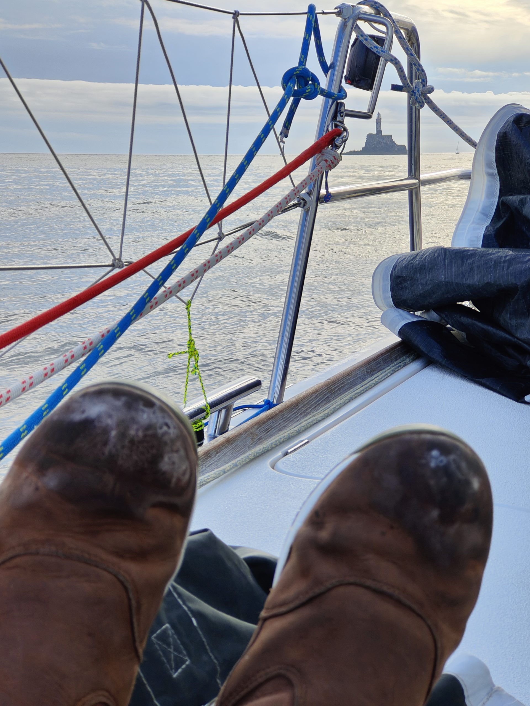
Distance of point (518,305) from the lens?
119.5 cm

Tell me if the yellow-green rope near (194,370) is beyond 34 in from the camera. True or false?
True

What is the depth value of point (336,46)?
116.5 cm

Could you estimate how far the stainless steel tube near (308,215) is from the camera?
117.9 cm

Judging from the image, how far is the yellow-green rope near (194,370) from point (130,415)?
40.7 cm

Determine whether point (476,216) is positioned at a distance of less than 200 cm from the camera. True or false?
True

